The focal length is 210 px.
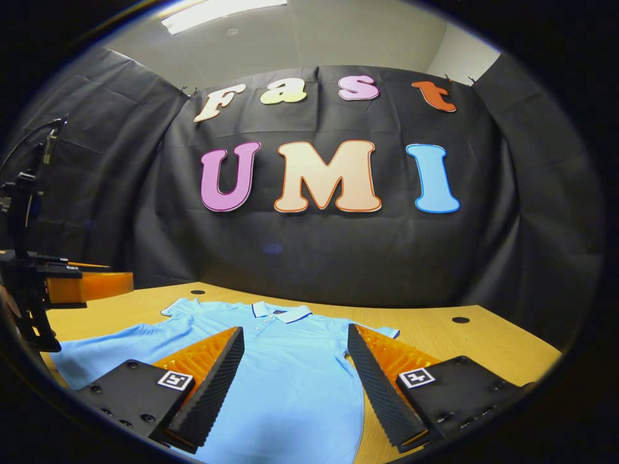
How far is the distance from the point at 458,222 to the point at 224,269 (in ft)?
2.537

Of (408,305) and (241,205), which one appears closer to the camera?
(408,305)

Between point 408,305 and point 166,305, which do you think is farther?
point 408,305

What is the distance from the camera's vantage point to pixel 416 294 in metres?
0.507

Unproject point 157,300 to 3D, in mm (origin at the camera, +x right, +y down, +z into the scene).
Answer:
(-448, 228, 450)

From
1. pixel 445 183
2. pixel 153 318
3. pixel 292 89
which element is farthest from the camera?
pixel 292 89

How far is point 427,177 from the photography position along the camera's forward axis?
494 millimetres

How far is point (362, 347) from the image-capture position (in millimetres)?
105

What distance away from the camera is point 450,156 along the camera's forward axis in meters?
0.469

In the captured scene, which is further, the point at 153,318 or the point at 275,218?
the point at 275,218

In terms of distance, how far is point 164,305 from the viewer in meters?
0.425

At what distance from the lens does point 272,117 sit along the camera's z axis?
60.5cm

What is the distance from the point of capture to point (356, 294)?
550 mm

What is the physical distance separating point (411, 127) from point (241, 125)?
58.3cm

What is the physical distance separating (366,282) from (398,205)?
0.257 metres

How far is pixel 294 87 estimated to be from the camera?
0.583m

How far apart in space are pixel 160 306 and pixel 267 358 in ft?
1.233

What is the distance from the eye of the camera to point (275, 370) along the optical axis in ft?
0.753

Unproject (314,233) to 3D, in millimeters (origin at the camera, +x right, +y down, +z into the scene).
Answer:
(14, 5, 580)

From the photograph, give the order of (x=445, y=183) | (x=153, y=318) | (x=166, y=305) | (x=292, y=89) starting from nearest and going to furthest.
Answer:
(x=153, y=318)
(x=166, y=305)
(x=445, y=183)
(x=292, y=89)

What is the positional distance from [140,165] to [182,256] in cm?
42.8

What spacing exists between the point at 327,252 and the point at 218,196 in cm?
41.7

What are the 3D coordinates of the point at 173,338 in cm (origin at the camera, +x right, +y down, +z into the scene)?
(-25.8, 23.1, 27.9)
